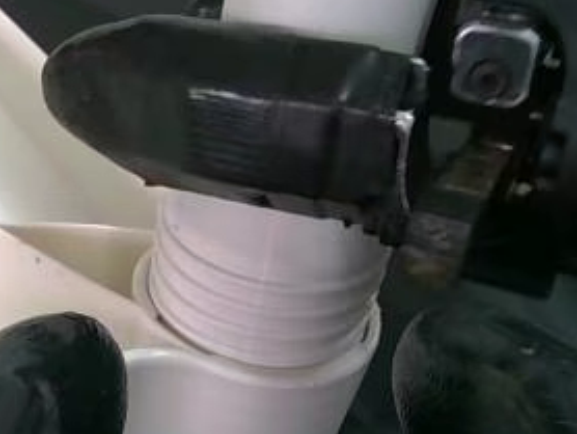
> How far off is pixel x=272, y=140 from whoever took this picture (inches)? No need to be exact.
around 4in
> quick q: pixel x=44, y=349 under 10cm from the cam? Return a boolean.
true
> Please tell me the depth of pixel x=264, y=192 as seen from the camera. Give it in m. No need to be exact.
around 0.09m
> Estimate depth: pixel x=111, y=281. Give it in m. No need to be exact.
around 0.13m
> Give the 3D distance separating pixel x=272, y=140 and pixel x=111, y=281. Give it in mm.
around 49mm
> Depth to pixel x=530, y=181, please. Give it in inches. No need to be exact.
around 5in
